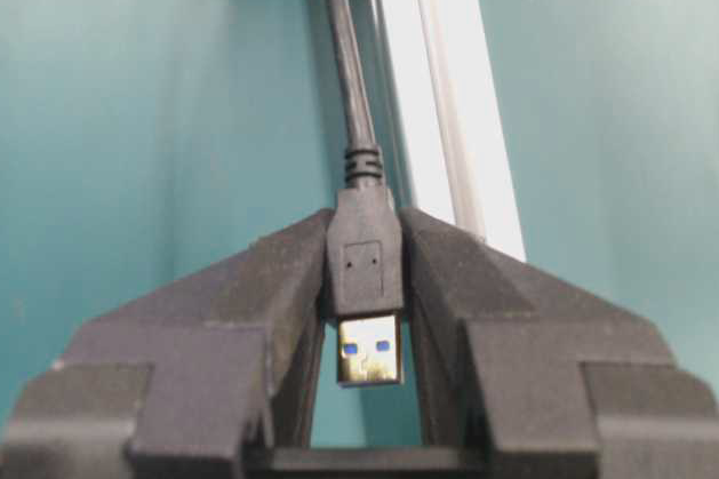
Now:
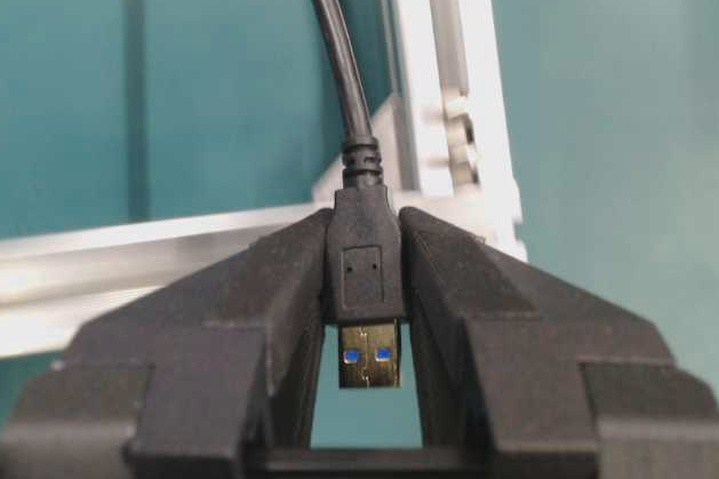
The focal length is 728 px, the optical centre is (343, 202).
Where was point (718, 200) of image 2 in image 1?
out of view
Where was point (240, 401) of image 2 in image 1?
on the gripper
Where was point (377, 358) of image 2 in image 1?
moved
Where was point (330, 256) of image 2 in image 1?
moved
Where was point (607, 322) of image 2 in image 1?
on the gripper
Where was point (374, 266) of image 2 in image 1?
moved
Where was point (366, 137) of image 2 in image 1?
moved
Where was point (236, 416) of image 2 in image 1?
on the gripper
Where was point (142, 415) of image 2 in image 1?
on the gripper
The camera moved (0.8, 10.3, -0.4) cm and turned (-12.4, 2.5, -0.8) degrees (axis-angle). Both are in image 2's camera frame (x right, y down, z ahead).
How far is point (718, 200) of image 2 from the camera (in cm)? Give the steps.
Match in image 1: out of view, so can't triangulate
Depth ≈ 24.8 cm
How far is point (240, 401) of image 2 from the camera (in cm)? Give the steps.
Match in image 1: it moves with the camera, so can't triangulate
Depth ≈ 7.0 cm
